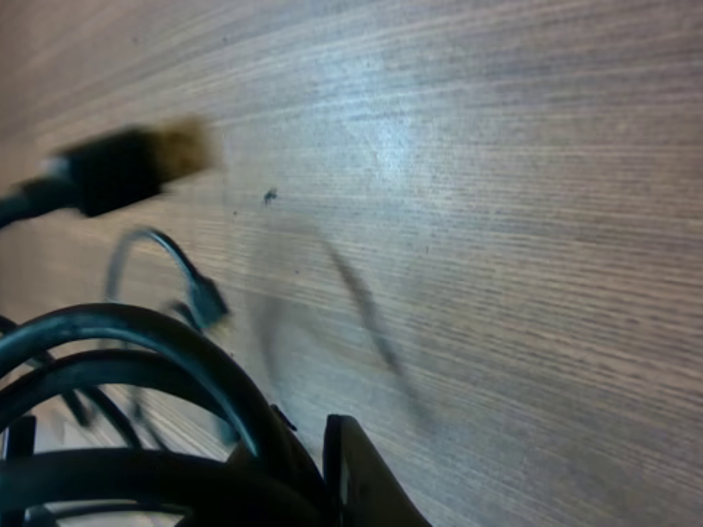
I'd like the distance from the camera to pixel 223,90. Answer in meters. Approximately 0.295 meters.
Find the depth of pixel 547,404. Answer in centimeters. Approximately 19.5 centimeters.
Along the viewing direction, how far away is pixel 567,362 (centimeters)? Approximately 18.9 centimeters.
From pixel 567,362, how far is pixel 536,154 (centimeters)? Approximately 8.0 centimeters.
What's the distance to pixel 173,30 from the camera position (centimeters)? Approximately 32.0 centimeters.
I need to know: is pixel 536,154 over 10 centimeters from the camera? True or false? True.
